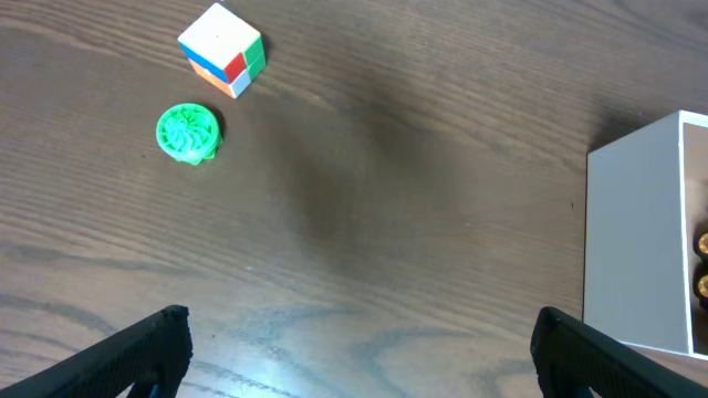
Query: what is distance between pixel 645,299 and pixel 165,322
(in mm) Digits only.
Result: 335
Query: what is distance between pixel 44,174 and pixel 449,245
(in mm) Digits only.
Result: 371
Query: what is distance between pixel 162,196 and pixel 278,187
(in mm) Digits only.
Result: 103
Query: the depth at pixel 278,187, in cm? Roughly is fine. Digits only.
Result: 34
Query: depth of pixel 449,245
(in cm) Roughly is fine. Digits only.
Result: 34
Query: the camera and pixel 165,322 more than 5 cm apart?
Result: yes
